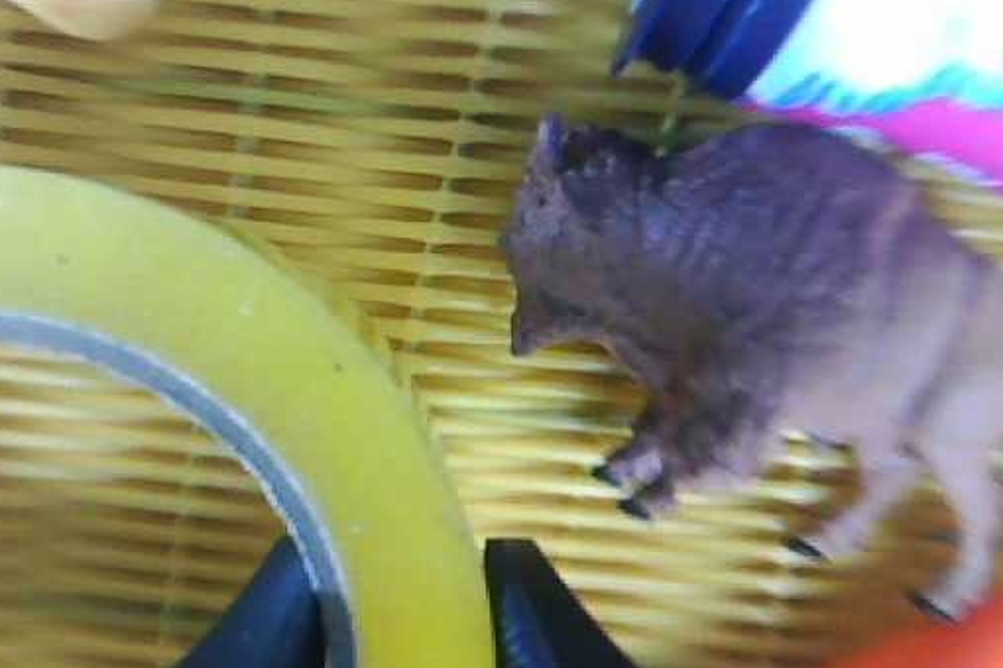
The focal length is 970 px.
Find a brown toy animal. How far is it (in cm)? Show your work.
Location: (766, 297)
Endpoints: (730, 486), (844, 137)
Size in pixels = √((844 − 730)² + (486 − 137)²) = 367 px
Actual size ≈ 5.4 cm
Depth = focal length × actual size / size in pixels = 970 × 5.4 / 367 = 14.3 cm
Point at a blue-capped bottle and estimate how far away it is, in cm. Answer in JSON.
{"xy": [846, 4], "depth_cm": 12.1}
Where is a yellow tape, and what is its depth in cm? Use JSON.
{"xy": [156, 297], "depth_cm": 8.8}
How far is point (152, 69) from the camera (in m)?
0.162
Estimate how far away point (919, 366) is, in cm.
14.6
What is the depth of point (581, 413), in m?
0.169
